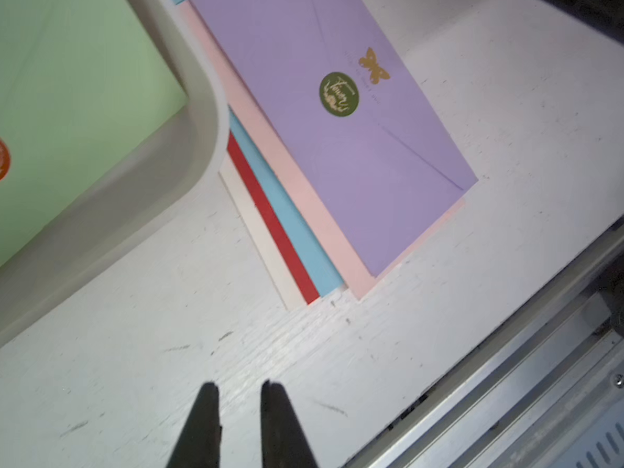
Compute the depth of the surface at (207, 88) in camera coordinates.
=> Roughly 6.7 inches
Compute the depth of the surface at (353, 274) in camera coordinates.
=> Roughly 10.4 inches
Compute the depth of the surface at (140, 82) in camera coordinates.
=> Roughly 7.2 inches
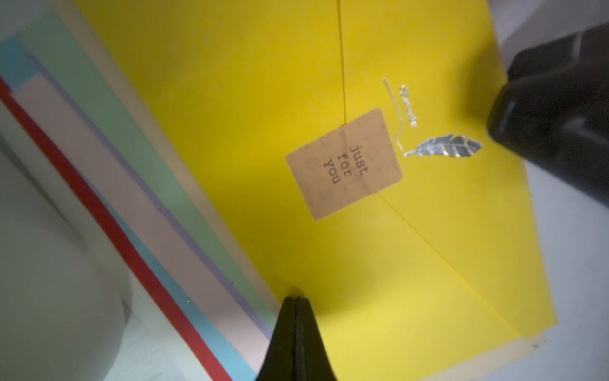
Compute the depth of the surface at (528, 255) in camera coordinates.
=> Roughly 3.7 inches
Compute the depth of the surface at (108, 18) in camera coordinates.
=> Roughly 2.7 inches
Compute the depth of the surface at (267, 180) in camera coordinates.
=> Roughly 3.2 inches
